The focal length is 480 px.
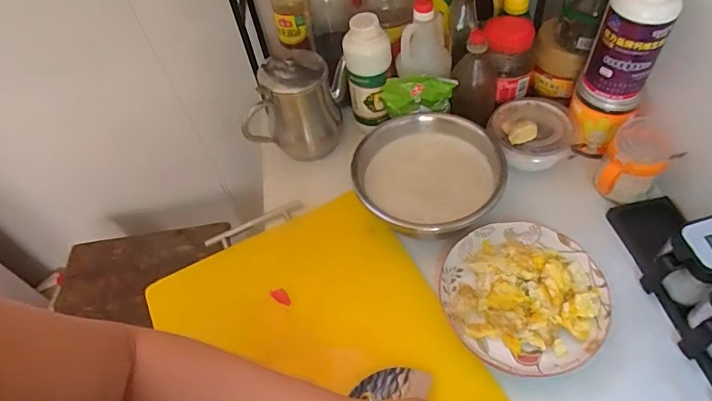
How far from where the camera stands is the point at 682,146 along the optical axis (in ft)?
1.965

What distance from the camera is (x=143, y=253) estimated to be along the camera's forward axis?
1120mm

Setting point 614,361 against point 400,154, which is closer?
point 614,361

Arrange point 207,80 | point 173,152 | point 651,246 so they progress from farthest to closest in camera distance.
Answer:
point 173,152
point 207,80
point 651,246

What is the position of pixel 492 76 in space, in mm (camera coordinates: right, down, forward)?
(215, -194, 726)

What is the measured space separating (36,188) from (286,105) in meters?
0.787

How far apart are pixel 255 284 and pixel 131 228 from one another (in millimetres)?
730

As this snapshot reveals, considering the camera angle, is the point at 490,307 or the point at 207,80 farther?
the point at 207,80

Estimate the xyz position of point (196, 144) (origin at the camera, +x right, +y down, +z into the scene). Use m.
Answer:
(-0.394, -0.139, 1.223)

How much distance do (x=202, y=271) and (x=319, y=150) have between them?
0.853 ft

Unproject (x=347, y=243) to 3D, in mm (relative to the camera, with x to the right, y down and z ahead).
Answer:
(-11, 61, 676)

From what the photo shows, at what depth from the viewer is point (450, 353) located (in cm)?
56.0

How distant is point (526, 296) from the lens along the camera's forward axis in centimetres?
56.8

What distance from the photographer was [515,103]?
0.755 m

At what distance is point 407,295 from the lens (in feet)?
2.017

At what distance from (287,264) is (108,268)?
0.626m

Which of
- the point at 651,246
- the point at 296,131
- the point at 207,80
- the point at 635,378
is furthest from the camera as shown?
the point at 207,80

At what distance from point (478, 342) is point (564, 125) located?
0.346 meters

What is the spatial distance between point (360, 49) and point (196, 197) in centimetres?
73.5

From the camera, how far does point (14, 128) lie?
3.606 ft

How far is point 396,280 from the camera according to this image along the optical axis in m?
0.630

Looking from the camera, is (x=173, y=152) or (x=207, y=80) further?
(x=173, y=152)

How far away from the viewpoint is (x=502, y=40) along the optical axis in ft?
2.404
